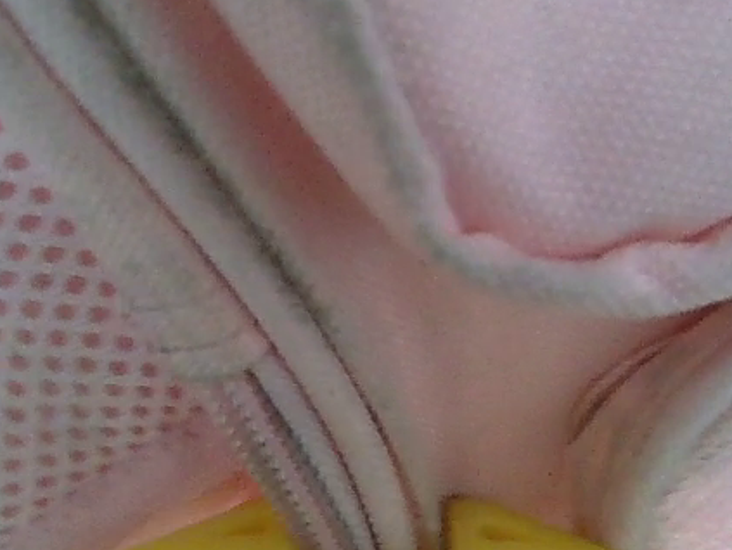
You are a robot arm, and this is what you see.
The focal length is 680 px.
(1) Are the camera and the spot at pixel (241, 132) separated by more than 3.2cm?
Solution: yep
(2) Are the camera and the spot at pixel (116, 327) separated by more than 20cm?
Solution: nope
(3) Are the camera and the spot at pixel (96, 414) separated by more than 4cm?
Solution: yep
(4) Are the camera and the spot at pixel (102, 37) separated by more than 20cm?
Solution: nope
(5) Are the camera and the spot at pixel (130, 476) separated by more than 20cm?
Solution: nope
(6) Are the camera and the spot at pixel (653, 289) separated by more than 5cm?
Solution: yep
